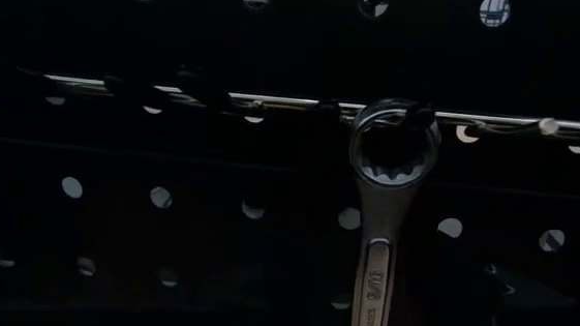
> how much do we shift the wrist sideways to center the fingers on the dark peg board @ x=542, y=65
[A] right 46mm
[B] left 46mm
A
> Find the depth of the dark peg board @ x=542, y=65.
[A] 46mm
[B] 86mm
B
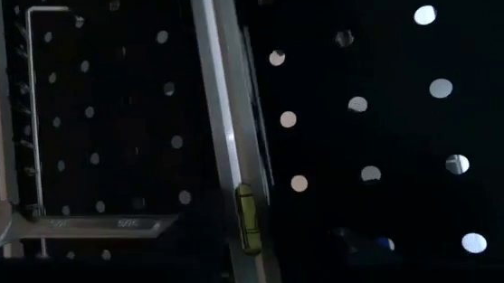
> how much do we shift the wrist sideways to center the fingers on the silver wrench
[A] left 113mm
[B] right 113mm
A
> Find the depth of the silver wrench.
[A] 269mm
[B] 145mm
[C] 499mm
[D] 924mm
B
